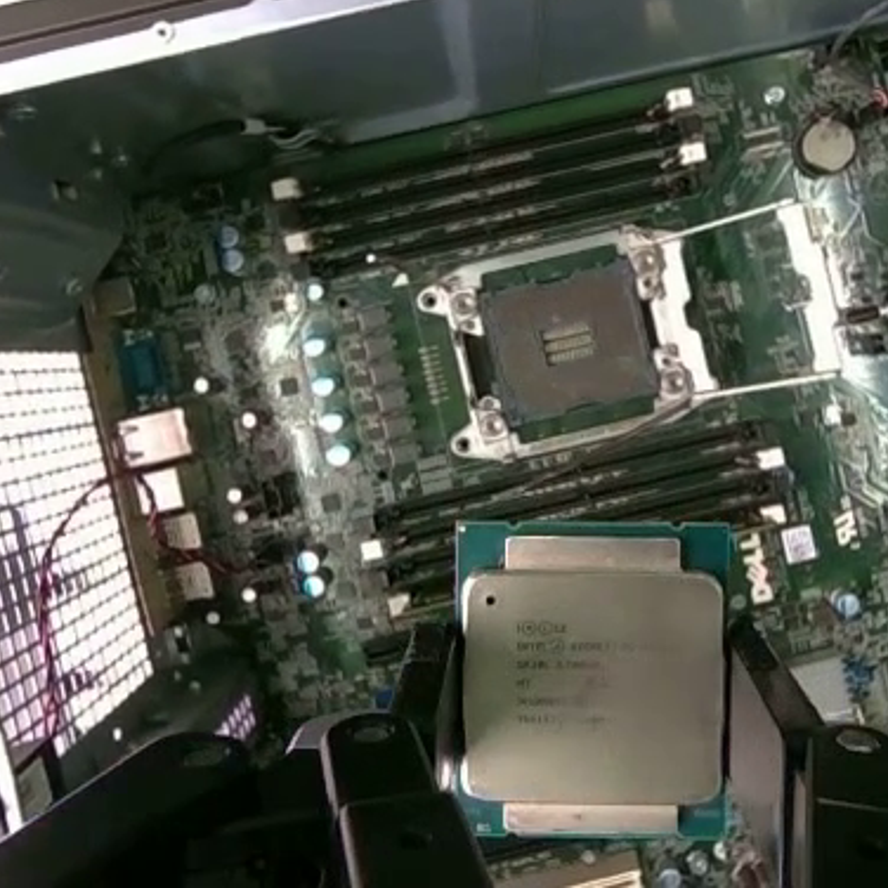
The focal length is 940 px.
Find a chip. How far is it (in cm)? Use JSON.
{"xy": [567, 338], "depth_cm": 35.2}
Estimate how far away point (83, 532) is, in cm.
28.8
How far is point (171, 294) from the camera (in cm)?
35.2
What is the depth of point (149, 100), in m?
0.261
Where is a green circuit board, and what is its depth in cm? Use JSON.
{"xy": [277, 298], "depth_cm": 35.2}
